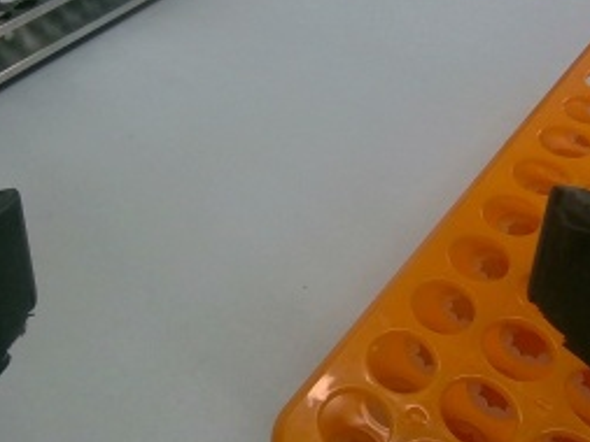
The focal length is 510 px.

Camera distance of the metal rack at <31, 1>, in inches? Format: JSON {"estimate_in": 13.9}
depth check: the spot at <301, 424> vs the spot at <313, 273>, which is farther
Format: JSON {"estimate": "spot at <313, 273>"}
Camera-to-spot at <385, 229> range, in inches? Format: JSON {"estimate_in": 9.5}
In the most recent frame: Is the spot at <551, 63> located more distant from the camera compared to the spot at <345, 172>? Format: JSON {"estimate": true}
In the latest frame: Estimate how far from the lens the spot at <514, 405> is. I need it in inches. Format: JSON {"estimate_in": 5.4}
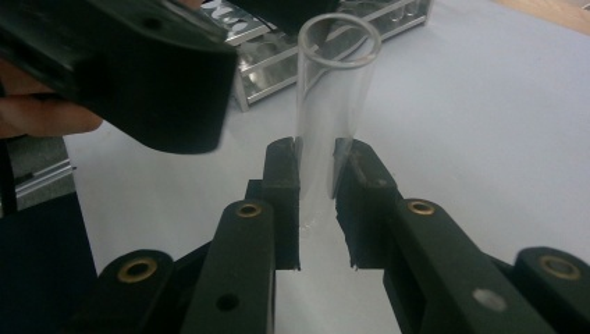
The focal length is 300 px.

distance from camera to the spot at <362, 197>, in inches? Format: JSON {"estimate_in": 3.0}
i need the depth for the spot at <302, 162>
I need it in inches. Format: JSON {"estimate_in": 3.3}
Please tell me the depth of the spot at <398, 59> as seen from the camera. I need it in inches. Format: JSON {"estimate_in": 12.4}
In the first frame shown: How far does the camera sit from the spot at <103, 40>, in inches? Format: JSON {"estimate_in": 15.4}
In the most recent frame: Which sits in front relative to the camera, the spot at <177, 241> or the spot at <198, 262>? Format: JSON {"estimate": "spot at <198, 262>"}
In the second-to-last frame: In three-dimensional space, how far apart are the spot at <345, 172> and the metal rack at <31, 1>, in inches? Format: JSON {"estimate_in": 10.8}
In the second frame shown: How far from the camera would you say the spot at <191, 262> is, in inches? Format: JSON {"estimate_in": 2.7}
